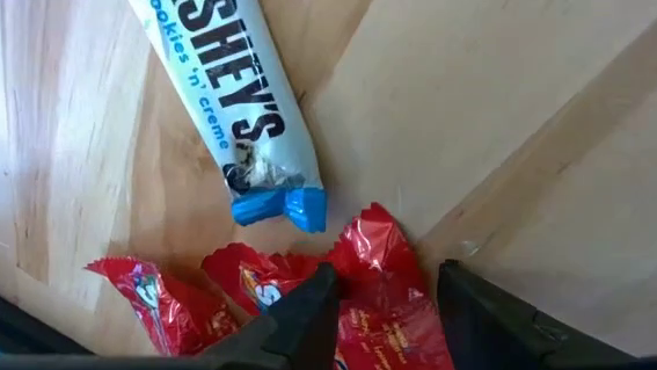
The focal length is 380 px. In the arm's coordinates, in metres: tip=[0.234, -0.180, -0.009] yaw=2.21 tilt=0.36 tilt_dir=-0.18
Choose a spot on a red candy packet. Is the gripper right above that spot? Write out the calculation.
Red candy packet: pixel (185, 318)
Going straight down, the gripper lands at: (390, 277)
Gap right in the image ~ -0.070 m
Gap up in the image ~ -0.028 m
Image right, in the arm's axes = (cos(yaw), sin(yaw)) = (cos(2.21), sin(2.21)) = (-0.597, 0.803)
Image up, in the arm's axes = (-sin(yaw), cos(yaw)) = (-0.803, -0.597)
Move = gap right * image right + gap up * image up = -0.070 * (-0.597, 0.803) + (-0.028) * (-0.803, -0.597) = (0.064, -0.039) m
New position = tip + move = (0.234, -0.180) + (0.064, -0.039) = (0.298, -0.219) m
Distance to move = sqrt(0.064**2 + (-0.039)**2) = 0.075 m
Lined up (within 0.02 m)? 0.075 >= 0.02, so no
